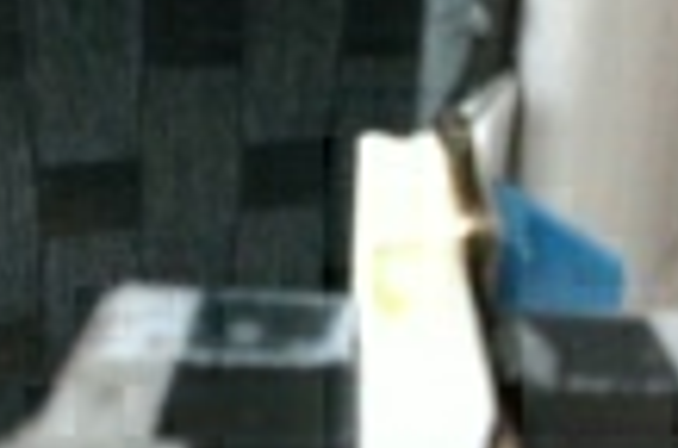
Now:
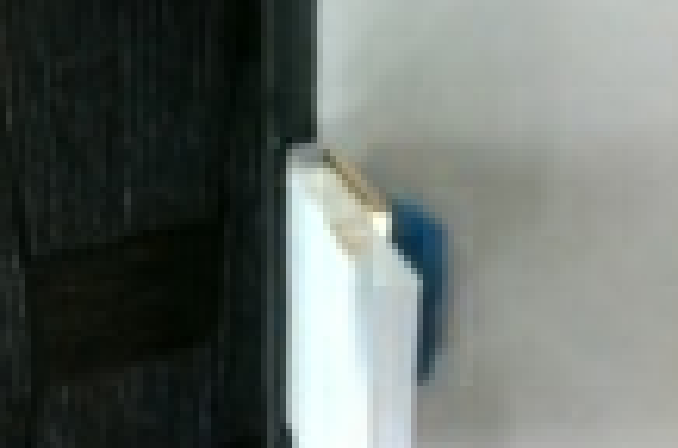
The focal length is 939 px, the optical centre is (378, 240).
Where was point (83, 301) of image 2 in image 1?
out of view
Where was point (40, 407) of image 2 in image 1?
out of view
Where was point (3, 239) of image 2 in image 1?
out of view
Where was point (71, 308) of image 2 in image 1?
out of view
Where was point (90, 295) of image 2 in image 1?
out of view
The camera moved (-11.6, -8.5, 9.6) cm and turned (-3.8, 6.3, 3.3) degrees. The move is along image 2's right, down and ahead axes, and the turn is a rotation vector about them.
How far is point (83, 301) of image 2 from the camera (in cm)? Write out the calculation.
Match in image 1: out of view, so can't triangulate
Depth by eye ≈ 17.2 cm
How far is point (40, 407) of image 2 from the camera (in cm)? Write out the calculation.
Match in image 1: out of view, so can't triangulate
Depth by eye ≈ 17.9 cm
